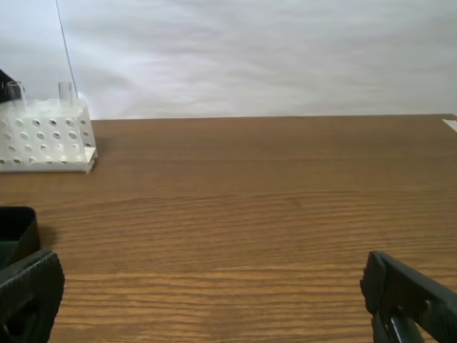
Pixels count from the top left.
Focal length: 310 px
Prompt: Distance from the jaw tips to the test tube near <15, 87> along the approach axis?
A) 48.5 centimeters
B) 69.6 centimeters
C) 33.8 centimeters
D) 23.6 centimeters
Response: C

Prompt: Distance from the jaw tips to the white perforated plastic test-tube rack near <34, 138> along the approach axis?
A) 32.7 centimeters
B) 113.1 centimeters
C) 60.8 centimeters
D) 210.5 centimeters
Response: A

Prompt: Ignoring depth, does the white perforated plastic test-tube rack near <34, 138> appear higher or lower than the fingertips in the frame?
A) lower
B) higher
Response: B

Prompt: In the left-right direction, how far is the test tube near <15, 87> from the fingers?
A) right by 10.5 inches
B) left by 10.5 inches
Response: B

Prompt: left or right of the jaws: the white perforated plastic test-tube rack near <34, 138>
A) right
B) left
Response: B

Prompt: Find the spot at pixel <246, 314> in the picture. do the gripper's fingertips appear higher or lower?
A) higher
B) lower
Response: A

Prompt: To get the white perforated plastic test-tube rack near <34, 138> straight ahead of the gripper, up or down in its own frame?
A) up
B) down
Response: B

